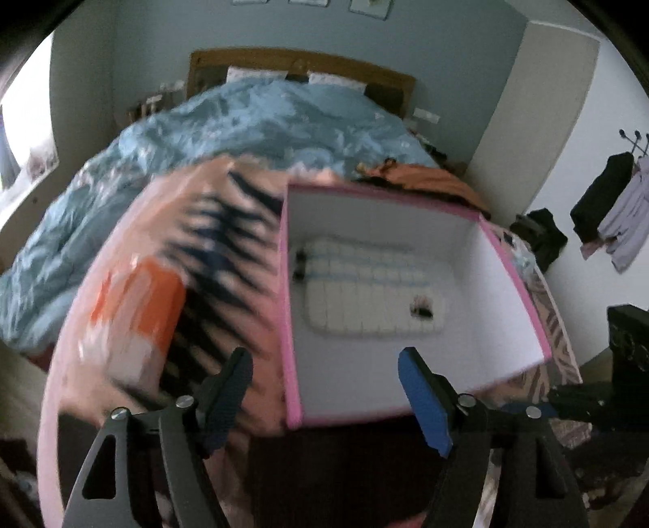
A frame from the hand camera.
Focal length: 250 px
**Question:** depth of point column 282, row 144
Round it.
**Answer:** It's about 74 cm away.

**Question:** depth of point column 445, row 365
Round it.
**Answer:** It's about 26 cm away.

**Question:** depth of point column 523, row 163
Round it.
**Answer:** It's about 123 cm away.

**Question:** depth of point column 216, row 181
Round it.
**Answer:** It's about 38 cm away.

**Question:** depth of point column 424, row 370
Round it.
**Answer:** It's about 9 cm away.

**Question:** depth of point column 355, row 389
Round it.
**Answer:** It's about 23 cm away.

